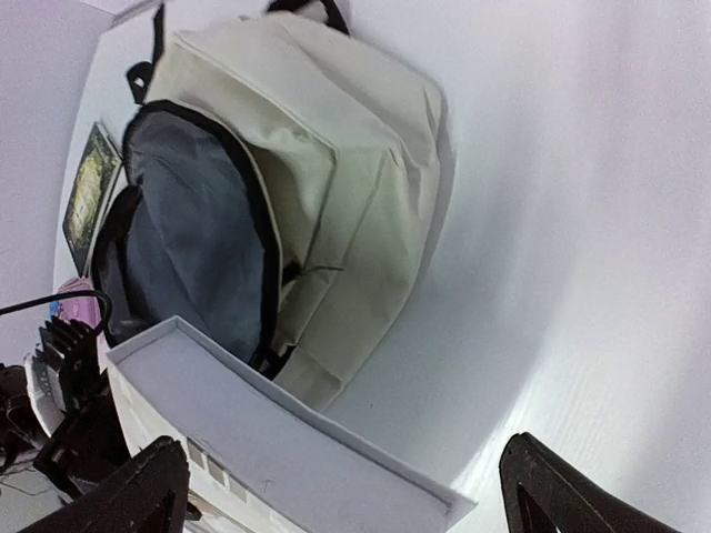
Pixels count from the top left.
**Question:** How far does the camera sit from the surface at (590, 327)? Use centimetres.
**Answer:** 19.8 cm

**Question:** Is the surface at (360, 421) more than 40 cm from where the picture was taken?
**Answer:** No

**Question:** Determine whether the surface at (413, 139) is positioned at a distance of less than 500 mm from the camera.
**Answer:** Yes

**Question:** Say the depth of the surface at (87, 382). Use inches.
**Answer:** 7.2 in

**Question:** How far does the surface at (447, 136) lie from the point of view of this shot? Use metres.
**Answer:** 0.244 m

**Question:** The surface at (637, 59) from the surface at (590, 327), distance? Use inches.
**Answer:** 7.0 in

